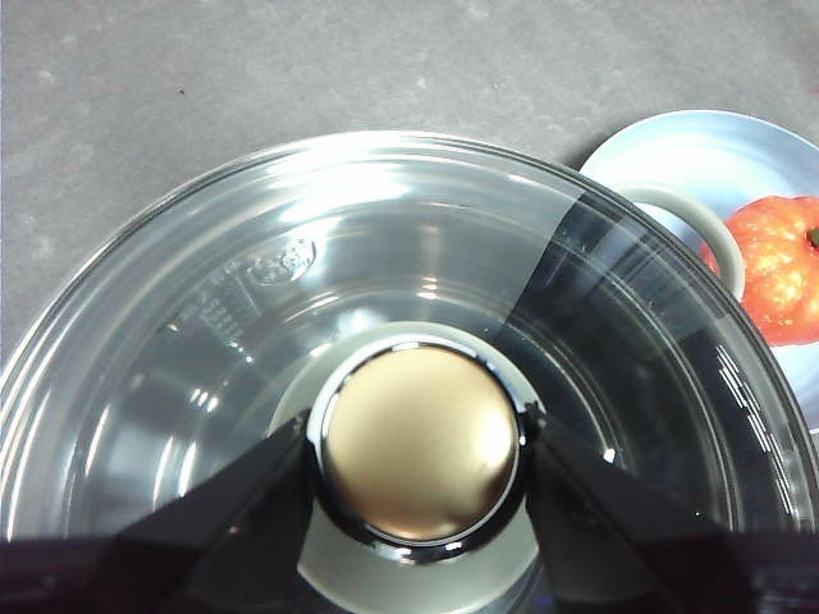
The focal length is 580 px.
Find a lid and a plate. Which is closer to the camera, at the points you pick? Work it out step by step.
Lid: pixel (163, 363), depth ≈ 20.3 cm
Plate: pixel (726, 159), depth ≈ 37.8 cm
Compare the depths: 20.3 < 37.8
Closer to the camera: lid
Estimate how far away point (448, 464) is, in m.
0.107
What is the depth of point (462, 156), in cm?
20.9
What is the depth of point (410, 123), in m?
0.383
